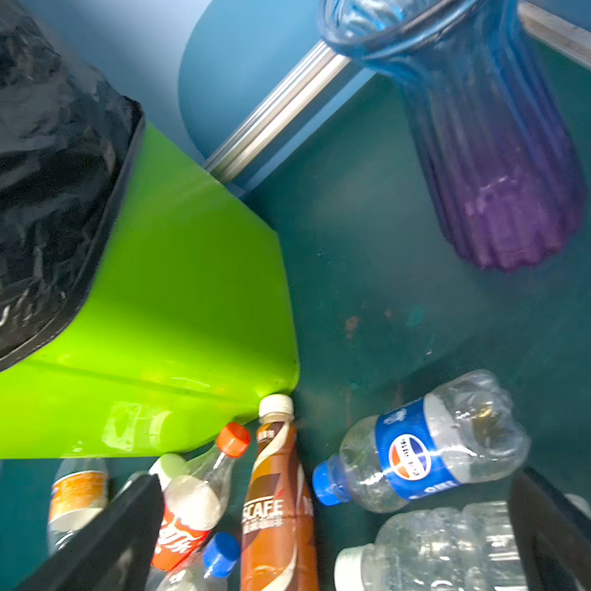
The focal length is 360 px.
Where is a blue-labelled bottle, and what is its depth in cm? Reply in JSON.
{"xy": [451, 438], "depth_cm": 22.0}
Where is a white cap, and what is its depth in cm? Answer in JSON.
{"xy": [348, 581], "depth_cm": 23.6}
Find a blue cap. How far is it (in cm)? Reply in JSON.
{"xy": [221, 556], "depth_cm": 31.7}
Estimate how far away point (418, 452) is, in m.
0.23
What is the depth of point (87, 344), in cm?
21.9
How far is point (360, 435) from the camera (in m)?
0.26
